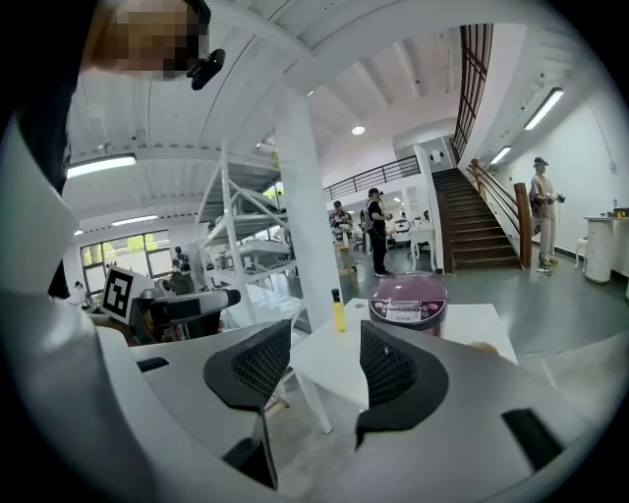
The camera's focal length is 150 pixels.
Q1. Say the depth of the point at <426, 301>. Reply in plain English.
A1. The distance between the camera and the point at <426, 301> comes out to 0.34 metres.

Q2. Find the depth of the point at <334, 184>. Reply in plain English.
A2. The point at <334, 184> lies at roughly 7.14 metres from the camera.

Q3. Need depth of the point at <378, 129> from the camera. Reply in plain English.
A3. The point at <378, 129> appears at a camera distance of 5.32 metres.

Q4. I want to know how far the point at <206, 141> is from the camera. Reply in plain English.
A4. The estimated depth of the point at <206, 141> from the camera is 1.52 metres.

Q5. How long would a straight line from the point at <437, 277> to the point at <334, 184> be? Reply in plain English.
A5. The point at <437, 277> and the point at <334, 184> are 6.51 metres apart.

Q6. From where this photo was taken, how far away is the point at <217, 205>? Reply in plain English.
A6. From the lens, the point at <217, 205> is about 1.55 metres away.

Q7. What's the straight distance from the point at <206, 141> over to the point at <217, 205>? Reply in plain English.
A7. The distance of the point at <206, 141> from the point at <217, 205> is about 1.08 metres.

